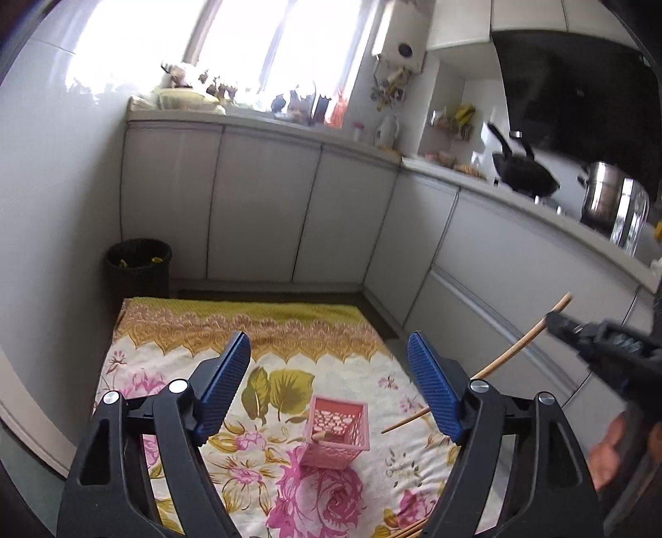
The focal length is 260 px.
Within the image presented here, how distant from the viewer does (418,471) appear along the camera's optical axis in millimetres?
300

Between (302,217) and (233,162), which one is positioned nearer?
(233,162)

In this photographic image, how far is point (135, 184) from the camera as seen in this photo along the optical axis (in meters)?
0.718

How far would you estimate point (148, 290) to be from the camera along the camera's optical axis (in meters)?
0.658

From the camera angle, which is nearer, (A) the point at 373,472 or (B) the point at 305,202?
(A) the point at 373,472

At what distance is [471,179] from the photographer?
0.748 metres

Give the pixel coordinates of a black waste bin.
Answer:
(139, 265)

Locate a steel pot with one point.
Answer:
(612, 203)

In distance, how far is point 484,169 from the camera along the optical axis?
122.1 centimetres

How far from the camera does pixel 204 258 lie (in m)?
0.983

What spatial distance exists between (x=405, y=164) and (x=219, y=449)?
1195 mm

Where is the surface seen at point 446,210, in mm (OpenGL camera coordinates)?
(442, 231, -888)

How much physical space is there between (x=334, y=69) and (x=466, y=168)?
108.3cm

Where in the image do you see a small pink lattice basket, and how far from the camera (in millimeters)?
(336, 435), 330 millimeters

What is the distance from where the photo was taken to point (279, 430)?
33.5 cm

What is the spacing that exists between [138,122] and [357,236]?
43.36 inches

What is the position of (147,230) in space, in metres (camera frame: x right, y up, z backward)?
(-0.732, 0.161, -0.821)

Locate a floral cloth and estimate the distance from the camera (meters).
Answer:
(178, 356), 0.387 meters

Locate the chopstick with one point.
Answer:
(513, 352)

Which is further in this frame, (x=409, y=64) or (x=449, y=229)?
(x=409, y=64)

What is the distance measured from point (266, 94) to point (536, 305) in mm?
1703

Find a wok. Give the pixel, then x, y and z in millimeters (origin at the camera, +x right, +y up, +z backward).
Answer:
(526, 170), at (734, 379, -697)

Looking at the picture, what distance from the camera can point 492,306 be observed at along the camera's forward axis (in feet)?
2.297
